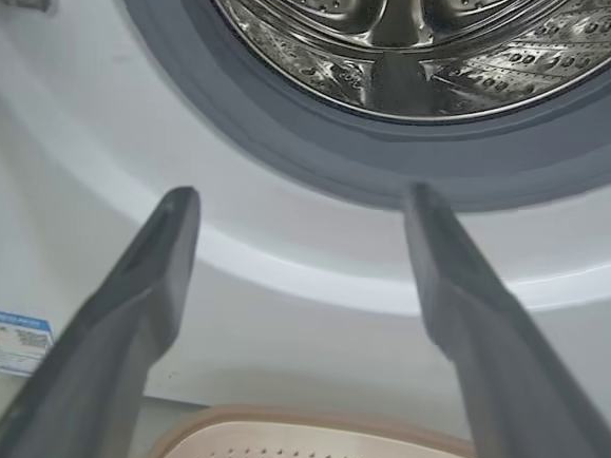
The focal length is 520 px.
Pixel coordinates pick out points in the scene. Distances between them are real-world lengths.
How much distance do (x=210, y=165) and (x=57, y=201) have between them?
0.318 ft

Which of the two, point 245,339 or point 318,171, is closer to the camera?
point 318,171

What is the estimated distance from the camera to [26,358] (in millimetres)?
482

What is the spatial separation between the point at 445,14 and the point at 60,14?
496 mm

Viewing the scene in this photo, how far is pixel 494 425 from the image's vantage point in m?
0.072

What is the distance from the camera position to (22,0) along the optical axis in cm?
24.4

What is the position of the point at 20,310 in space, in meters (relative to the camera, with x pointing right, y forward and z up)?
(-0.225, 0.420, -0.064)

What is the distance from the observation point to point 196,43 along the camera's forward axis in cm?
25.8

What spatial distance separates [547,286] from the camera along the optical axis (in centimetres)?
35.4

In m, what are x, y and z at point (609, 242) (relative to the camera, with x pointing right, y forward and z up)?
(0.193, 0.330, -0.009)

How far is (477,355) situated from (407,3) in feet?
2.016

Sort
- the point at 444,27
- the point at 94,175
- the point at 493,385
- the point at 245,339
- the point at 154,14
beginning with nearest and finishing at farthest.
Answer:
the point at 493,385, the point at 154,14, the point at 94,175, the point at 245,339, the point at 444,27

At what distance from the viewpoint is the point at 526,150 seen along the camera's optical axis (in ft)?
1.027

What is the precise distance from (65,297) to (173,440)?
132 millimetres

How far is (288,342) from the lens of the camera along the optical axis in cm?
41.3

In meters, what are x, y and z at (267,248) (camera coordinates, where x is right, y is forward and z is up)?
(-0.026, 0.363, -0.013)

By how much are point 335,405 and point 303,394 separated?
34 mm

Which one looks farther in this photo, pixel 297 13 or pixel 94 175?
pixel 297 13

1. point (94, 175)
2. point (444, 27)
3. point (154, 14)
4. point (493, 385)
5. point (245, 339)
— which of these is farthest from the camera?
point (444, 27)

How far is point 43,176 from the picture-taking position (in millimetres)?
307

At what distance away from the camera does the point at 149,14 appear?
24.5cm

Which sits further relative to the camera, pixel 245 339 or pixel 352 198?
pixel 245 339
